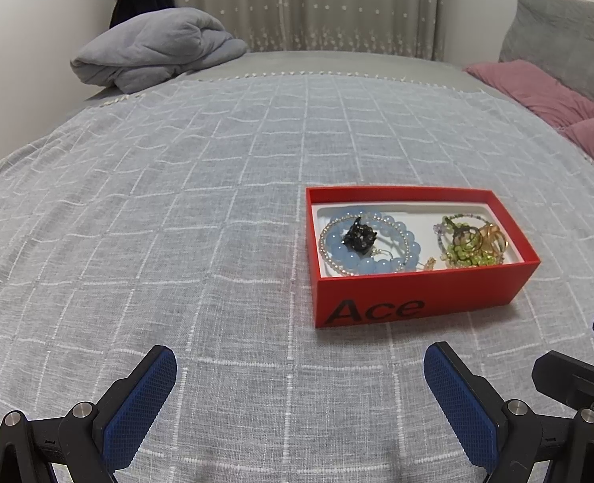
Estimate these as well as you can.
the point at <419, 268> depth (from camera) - 18.6 centimetres.
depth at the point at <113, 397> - 6.4 centimetres.
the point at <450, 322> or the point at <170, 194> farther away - The point at <170, 194>.
